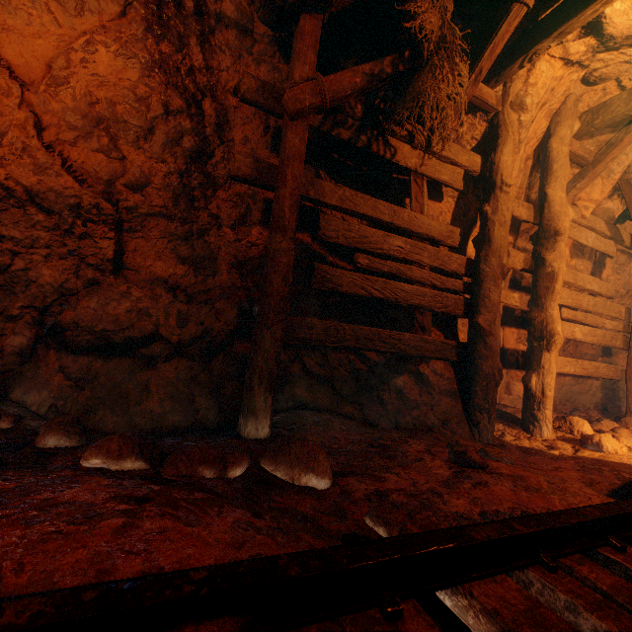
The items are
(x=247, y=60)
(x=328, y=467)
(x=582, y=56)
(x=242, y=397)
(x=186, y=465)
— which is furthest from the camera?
(x=582, y=56)

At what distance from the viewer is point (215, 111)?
3.05 meters

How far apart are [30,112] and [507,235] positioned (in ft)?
15.2

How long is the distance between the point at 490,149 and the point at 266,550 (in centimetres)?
459

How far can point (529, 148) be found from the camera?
444 cm

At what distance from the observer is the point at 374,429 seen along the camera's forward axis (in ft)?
11.4

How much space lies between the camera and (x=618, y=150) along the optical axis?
14.2 feet

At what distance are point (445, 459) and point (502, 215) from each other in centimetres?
286

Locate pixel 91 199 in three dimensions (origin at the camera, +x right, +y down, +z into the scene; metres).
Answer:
(-1.81, -0.94, 2.55)

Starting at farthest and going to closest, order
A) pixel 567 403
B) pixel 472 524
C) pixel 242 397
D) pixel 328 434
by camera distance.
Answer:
pixel 567 403 → pixel 328 434 → pixel 242 397 → pixel 472 524

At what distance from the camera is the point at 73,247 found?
261 cm

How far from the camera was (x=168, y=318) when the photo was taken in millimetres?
2816

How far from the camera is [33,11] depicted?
2.58 m

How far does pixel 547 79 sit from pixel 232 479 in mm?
5303

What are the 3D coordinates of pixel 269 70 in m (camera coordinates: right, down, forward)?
(-0.48, -2.53, 3.26)

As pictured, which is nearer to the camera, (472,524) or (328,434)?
(472,524)

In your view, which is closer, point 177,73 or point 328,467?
point 328,467

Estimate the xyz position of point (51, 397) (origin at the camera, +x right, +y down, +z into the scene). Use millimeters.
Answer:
(-2046, 631, 2447)

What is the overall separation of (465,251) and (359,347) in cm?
228

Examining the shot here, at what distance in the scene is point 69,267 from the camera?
8.64 feet

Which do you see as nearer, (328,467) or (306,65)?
(328,467)

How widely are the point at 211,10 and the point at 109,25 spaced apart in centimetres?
95

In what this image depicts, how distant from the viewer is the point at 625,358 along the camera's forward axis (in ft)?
20.5
